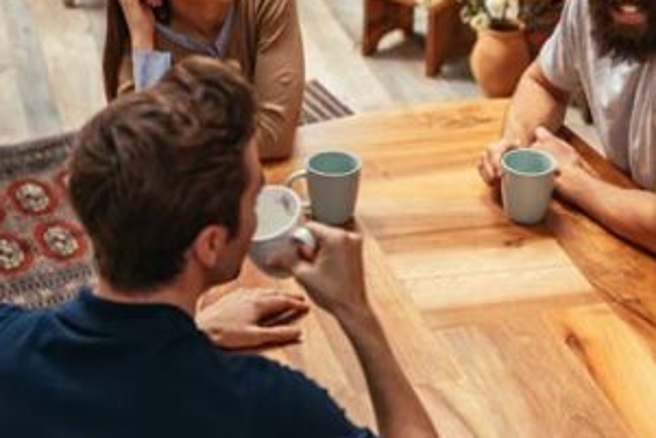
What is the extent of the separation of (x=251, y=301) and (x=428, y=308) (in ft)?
0.80

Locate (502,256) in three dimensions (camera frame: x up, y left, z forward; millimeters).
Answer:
(-54, -251, 2178)

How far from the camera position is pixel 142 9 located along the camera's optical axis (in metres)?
2.68

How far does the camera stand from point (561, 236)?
87.9 inches

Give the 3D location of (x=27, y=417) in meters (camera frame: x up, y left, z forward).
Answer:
(-0.19, 0.29, 1.45)

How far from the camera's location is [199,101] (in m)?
1.52

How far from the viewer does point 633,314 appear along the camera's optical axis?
6.66 ft

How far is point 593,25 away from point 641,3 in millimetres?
134

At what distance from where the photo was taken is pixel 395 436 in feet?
5.29

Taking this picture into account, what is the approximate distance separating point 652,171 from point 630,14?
0.26m

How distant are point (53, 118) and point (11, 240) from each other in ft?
2.43

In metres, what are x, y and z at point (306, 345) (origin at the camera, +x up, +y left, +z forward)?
(-0.17, 0.03, 1.97)

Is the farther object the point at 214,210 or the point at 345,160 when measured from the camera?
the point at 345,160

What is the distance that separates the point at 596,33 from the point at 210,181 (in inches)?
44.8

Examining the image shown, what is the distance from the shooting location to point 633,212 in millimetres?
2200

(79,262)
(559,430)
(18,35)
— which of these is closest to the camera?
(559,430)

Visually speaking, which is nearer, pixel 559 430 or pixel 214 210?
pixel 214 210

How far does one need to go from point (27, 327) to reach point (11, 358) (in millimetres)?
41

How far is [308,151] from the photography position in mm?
2483

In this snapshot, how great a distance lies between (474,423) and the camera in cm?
181

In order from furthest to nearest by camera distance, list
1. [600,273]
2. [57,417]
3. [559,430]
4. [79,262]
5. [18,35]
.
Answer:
[18,35] > [79,262] > [600,273] > [559,430] > [57,417]

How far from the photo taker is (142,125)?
1.49m

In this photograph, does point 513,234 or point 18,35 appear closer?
point 513,234
